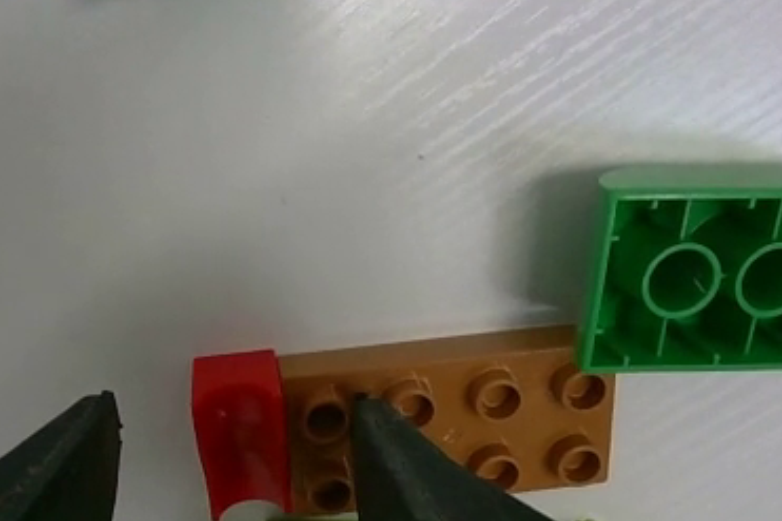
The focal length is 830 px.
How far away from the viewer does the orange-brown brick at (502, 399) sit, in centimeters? 15.6 centimeters
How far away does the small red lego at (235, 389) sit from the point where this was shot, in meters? 0.143 meters
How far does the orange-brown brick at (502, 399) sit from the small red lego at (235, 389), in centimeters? 5.2 centimeters
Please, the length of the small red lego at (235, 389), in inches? 1.0 inches
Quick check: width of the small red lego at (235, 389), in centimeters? 1.5 centimeters
